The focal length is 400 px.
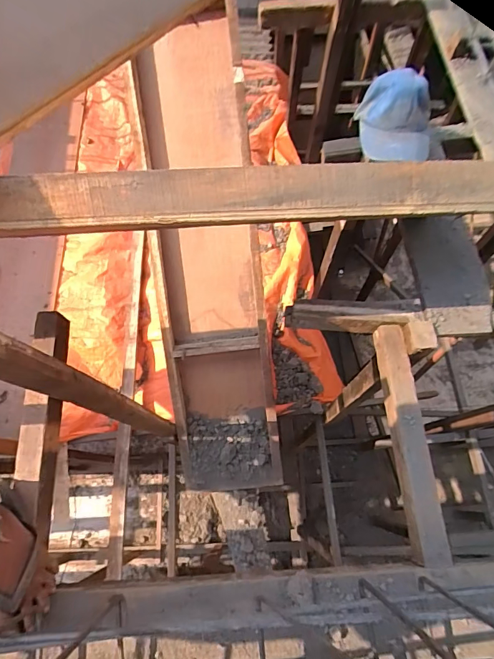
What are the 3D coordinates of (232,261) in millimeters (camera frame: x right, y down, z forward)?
(-55, -255, 1496)

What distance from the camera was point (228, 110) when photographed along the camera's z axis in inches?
53.63

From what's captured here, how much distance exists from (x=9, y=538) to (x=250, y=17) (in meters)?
2.419

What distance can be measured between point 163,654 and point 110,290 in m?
1.717

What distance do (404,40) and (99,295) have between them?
6.479 ft

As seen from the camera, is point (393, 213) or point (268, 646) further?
point (268, 646)

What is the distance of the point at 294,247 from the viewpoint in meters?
2.042

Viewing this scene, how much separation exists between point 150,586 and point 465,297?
0.814 metres

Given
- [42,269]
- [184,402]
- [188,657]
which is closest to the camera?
[188,657]

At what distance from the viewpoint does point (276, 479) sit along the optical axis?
1609 mm

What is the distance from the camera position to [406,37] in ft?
6.467

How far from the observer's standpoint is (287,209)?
54.4cm

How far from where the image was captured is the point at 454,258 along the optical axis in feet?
2.843

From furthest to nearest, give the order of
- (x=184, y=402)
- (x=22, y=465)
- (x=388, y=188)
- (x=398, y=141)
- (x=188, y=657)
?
(x=184, y=402), (x=398, y=141), (x=22, y=465), (x=188, y=657), (x=388, y=188)

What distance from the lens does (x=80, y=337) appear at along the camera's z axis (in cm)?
192.0

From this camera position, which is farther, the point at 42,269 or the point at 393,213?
the point at 42,269

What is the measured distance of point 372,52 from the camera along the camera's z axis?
7.520 ft

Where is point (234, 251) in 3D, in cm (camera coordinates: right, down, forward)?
(-4.7, -28.5, 147.1)

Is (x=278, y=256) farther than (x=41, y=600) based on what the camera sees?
Yes

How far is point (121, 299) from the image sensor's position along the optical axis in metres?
2.021

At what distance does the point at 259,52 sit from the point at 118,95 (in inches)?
33.75

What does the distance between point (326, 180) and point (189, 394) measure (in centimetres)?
121.1

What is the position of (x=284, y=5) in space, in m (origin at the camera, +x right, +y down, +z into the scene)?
(0.105, -0.919, 1.135)
